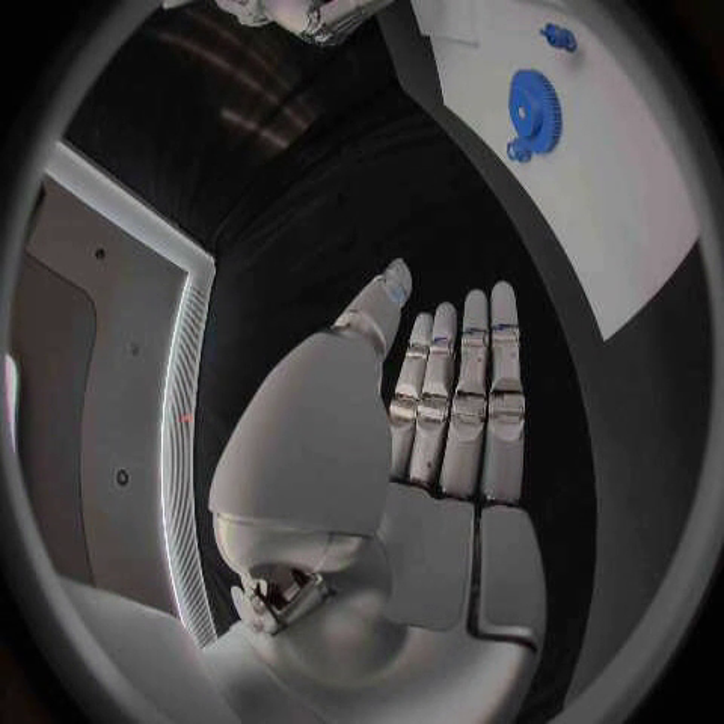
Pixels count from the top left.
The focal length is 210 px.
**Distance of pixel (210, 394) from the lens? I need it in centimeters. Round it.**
108 cm

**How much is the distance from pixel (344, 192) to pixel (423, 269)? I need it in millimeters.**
610 mm

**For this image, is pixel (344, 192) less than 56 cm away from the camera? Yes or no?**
no

